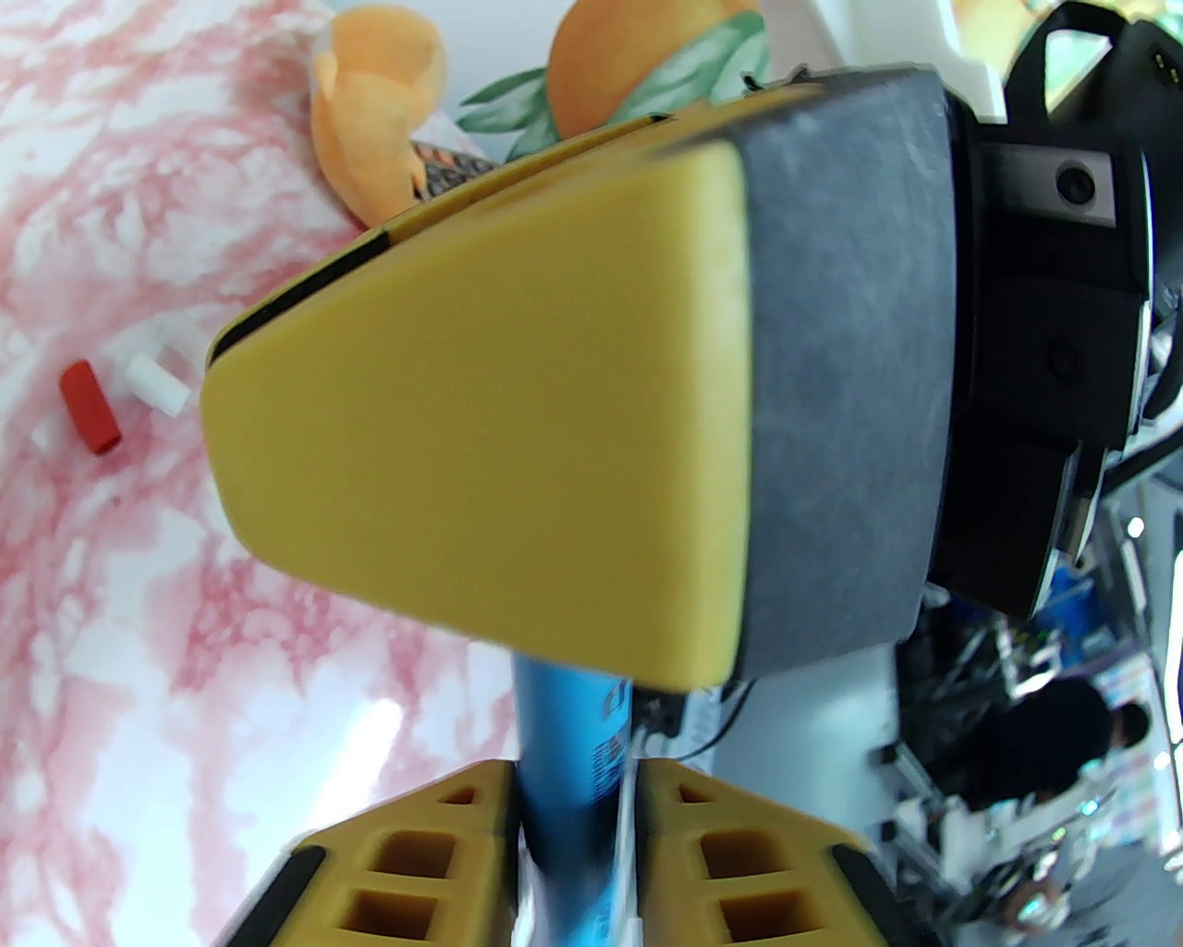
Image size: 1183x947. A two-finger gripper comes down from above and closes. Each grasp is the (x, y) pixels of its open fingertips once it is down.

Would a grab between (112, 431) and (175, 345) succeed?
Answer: No

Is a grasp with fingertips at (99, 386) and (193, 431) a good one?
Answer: No

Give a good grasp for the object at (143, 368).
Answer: [[136, 424], [170, 364]]

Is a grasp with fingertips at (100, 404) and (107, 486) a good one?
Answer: No

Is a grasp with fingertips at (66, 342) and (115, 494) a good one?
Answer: Yes

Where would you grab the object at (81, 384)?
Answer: [[53, 342], [133, 491]]

